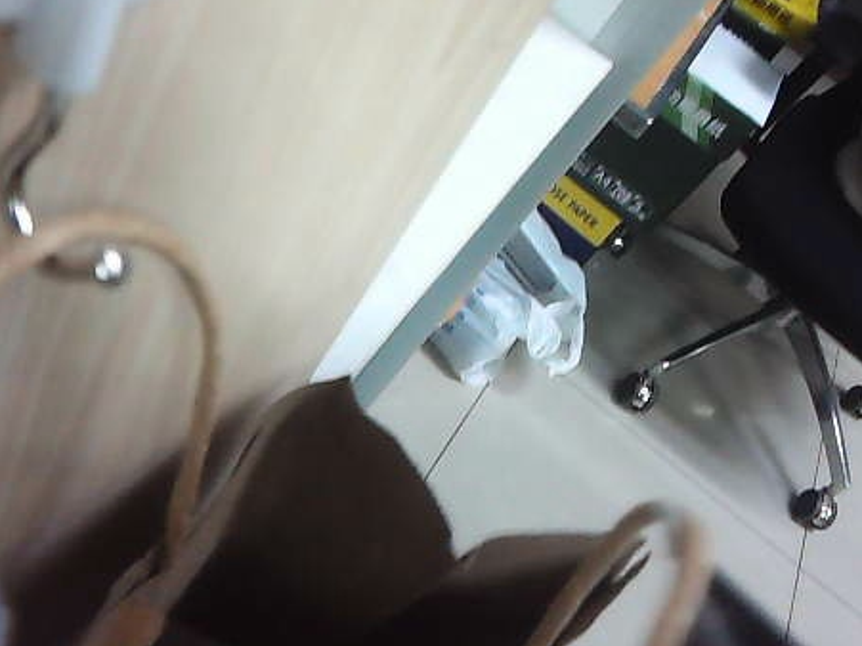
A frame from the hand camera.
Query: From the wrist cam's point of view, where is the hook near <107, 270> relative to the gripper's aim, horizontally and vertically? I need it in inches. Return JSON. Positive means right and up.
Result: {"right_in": -0.8, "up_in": 1.4}
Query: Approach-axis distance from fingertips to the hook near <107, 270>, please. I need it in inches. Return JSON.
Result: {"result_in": 0.3}
